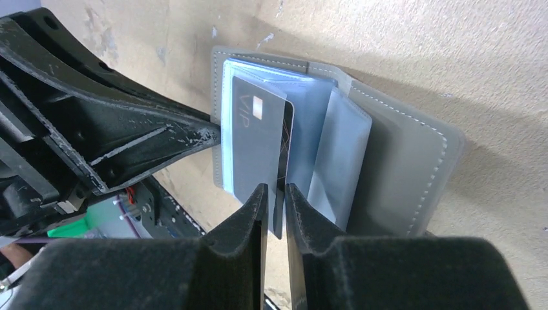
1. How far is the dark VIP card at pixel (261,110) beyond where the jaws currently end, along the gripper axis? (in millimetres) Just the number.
27
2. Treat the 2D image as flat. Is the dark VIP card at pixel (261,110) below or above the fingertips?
Above
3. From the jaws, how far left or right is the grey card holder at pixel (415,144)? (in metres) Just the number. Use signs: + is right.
0.061
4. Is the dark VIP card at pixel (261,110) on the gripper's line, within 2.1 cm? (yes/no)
No
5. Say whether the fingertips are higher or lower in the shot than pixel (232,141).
Lower
